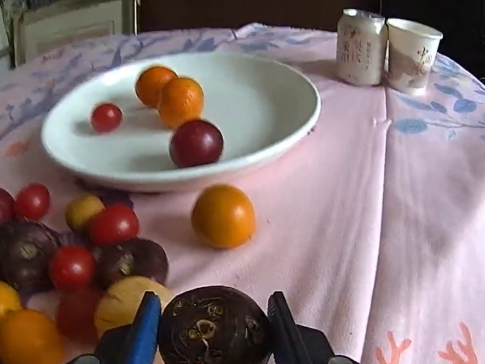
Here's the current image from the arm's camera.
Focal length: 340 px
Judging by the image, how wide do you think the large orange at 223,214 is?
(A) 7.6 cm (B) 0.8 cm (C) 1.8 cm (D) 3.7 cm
D

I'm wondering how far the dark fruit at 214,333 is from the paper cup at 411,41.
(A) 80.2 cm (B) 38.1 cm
B

